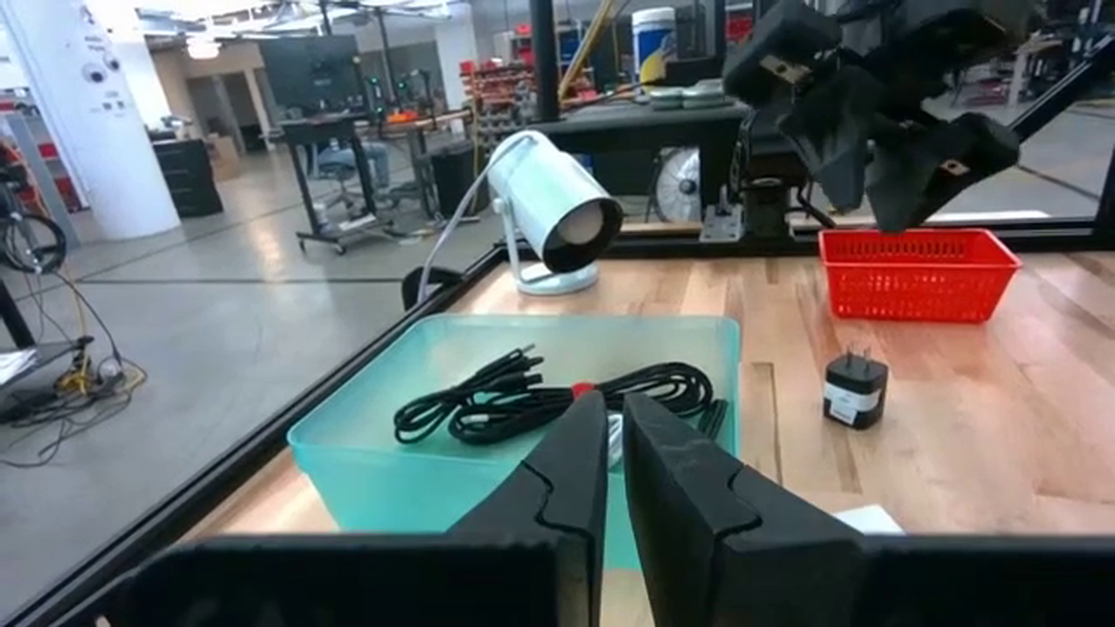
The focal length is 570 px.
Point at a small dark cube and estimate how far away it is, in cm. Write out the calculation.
Location: (854, 391)
Opposite edges: (849, 426), (859, 354)
Size in pixels = √((859 - 849)² + (426 - 354)²) = 73 px
Physical size ≈ 5.4 cm
Depth = focal length · physical size / size in pixels = 570 · 5.4 / 73 = 42.2 cm
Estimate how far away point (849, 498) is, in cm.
36.2
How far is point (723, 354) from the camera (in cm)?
48.3
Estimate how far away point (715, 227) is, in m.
0.832
